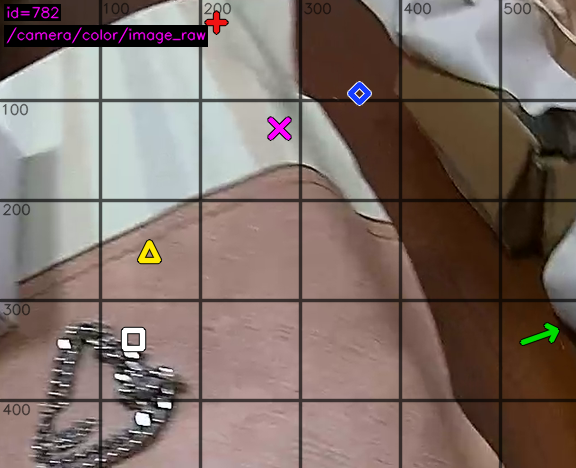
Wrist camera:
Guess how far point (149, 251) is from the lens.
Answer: 212 mm.
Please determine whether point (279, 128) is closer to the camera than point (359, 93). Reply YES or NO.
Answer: YES.
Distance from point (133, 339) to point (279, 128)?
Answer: 112 mm.
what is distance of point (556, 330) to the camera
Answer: 613 mm.
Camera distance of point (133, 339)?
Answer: 188 mm.
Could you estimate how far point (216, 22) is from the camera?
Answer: 322 mm.
